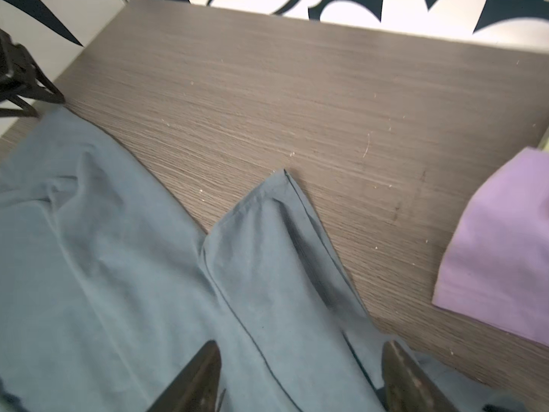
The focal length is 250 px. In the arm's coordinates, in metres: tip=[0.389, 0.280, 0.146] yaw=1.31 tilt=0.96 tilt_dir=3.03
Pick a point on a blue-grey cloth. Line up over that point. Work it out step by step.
Blue-grey cloth: pixel (96, 287)
Where the gripper would land: (331, 350)
Error right in the image ≈ -0.222 m
Error up in the image ≈ 0.053 m
Image right, in the arm's axes = (cos(yaw), sin(yaw)) = (cos(1.31), sin(1.31)) = (0.258, 0.966)
Image up, in the arm's axes = (-sin(yaw), cos(yaw)) = (-0.966, 0.258)
Move = error right * image right + error up * image up = -0.222 * (0.258, 0.966) + 0.053 * (-0.966, 0.258) = (-0.108, -0.201) m
New position = tip + move = (0.389, 0.280) + (-0.108, -0.201) = (0.281, 0.079) m
Length of the move = sqrt((-0.108)^2 + (-0.201)^2) = 0.228 m
Lined up already (within 0.02 m)? 0.228 >= 0.02, so no
